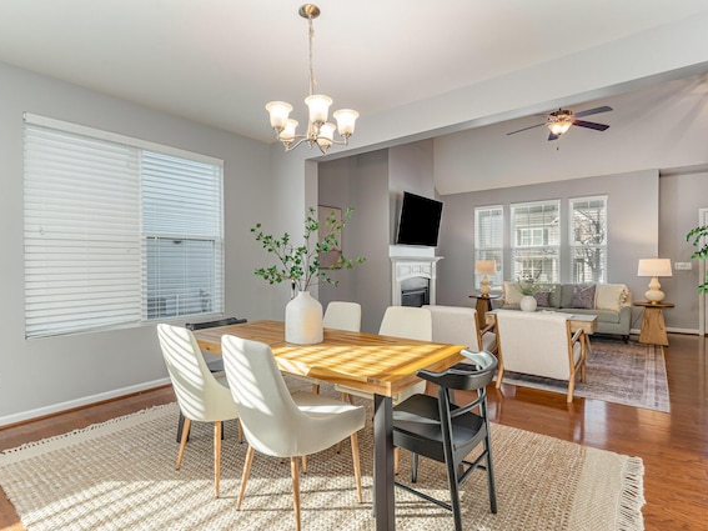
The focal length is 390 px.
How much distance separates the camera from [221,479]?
221 cm

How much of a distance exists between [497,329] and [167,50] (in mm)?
3595

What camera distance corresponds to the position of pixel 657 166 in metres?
6.17

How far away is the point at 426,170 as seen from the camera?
6.69m

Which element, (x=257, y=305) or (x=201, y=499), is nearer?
(x=201, y=499)

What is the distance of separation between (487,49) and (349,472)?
2.91m

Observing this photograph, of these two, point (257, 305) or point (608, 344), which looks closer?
point (257, 305)

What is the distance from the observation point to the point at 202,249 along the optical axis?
13.8 feet

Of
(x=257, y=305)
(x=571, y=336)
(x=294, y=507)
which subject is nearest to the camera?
(x=294, y=507)

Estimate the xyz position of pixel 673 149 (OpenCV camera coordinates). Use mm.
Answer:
(4807, -1747, 5960)

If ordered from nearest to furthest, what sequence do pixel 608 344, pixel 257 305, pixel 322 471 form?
pixel 322 471
pixel 257 305
pixel 608 344

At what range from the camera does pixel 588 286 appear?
654 cm

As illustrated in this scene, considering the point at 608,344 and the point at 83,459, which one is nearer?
the point at 83,459

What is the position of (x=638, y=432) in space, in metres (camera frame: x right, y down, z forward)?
(1.99, 1.17, 2.77)

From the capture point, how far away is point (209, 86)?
10.9ft

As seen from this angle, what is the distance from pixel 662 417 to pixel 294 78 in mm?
3904

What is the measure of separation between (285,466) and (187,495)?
1.77 feet

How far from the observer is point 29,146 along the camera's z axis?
3033 mm

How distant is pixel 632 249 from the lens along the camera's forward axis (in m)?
6.45

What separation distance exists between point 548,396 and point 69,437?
150 inches

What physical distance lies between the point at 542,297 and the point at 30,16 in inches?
280

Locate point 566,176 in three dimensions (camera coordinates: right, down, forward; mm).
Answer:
(3754, -1569, 6995)

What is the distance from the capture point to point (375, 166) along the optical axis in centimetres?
579
